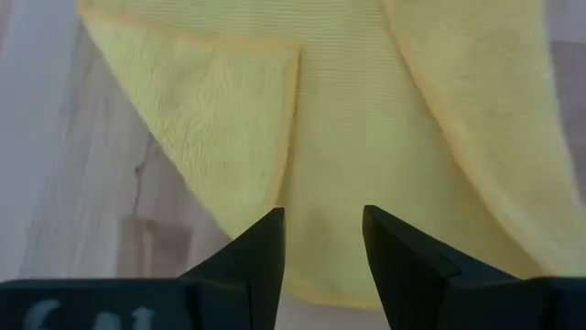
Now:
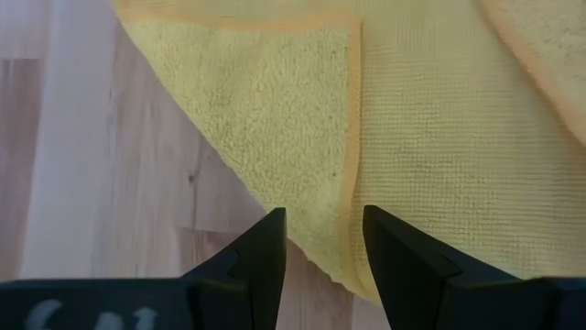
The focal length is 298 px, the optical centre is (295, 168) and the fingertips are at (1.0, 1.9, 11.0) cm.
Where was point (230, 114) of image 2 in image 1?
[176, 115]
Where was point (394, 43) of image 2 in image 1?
[326, 70]
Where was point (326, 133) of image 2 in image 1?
[260, 140]
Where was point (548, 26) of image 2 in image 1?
[447, 71]
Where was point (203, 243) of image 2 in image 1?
[143, 233]
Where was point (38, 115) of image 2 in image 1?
out of view
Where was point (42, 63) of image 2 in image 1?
out of view
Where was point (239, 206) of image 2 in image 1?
[177, 197]
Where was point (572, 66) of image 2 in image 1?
[461, 104]
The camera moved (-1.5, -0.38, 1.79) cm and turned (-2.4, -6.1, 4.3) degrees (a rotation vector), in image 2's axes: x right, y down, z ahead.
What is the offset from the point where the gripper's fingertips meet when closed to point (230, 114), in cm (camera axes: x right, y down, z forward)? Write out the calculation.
Match in image 1: (176, 115)
Lens distortion: small
Without the rotation = (176, 115) rotated by (2.4, 6.1, -4.3) degrees = (207, 112)
Parallax in x = 207 - 230 = -23 px
Pixels from centre = 207 - 295 = -88 px
Depth = (focal length * move right - pixels from centre * move ahead) / parallax = (298 * (-1.5) - (-88) * 1.79) / (-23) = (-447 - (-157.52)) / (-23) = -289.48 / (-23) = 12.6 cm
Right of the camera = (x - centre x) * depth / focal length = (230 - 295) * 12.6 / 298 = -2.7 cm
Down from the camera = (y - centre y) * depth / focal length = (114 - 168) * 12.6 / 298 = -2.3 cm
Offset = (right, down, depth) - fingertips = (-2.7, -2.3, 12.6) - (1.0, 1.9, 11.0) = (-3.7, -4.2, 1.6) cm
Between the fingers? no
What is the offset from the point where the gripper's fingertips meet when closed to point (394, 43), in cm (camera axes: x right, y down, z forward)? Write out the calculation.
Match in image 1: (326, 70)
Lens distortion: small
Without the rotation = (326, 70) rotated by (2.4, 6.1, -4.3) degrees = (351, 51)
Parallax in x = 351 - 394 = -43 px
Pixels from centre = 351 - 295 = 56 px
Depth = (focal length * move right - pixels from centre * move ahead) / parallax = (298 * (-1.5) - 56 * 1.79) / (-43) = (-447 - 100.24) / (-43) = -547.24 / (-43) = 12.7 cm
Right of the camera = (x - centre x) * depth / focal length = (394 - 295) * 12.7 / 298 = 4.2 cm
Down from the camera = (y - centre y) * depth / focal length = (43 - 168) * 12.7 / 298 = -5.3 cm
Offset = (right, down, depth) - fingertips = (4.2, -5.3, 12.7) - (1.0, 1.9, 11.0) = (3.2, -7.2, 1.7) cm
Between the fingers? no
